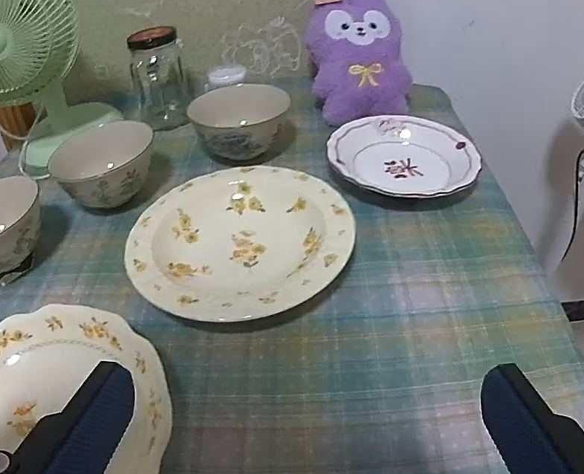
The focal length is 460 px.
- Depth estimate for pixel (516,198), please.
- 0.883 m.
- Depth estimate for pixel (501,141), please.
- 0.797 m.
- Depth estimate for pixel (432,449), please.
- 0.277 m.
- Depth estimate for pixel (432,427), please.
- 0.289 m.
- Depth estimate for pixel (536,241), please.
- 0.964 m.
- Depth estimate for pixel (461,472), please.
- 0.260 m.
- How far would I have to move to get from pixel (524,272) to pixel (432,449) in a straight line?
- 0.203 m.
